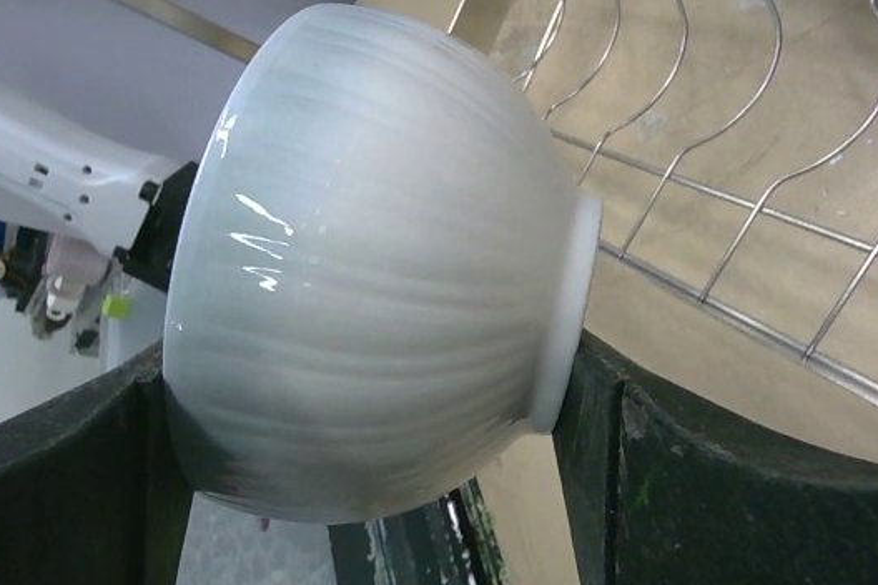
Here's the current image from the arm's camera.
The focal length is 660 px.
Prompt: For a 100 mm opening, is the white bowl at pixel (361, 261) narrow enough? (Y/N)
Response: Y

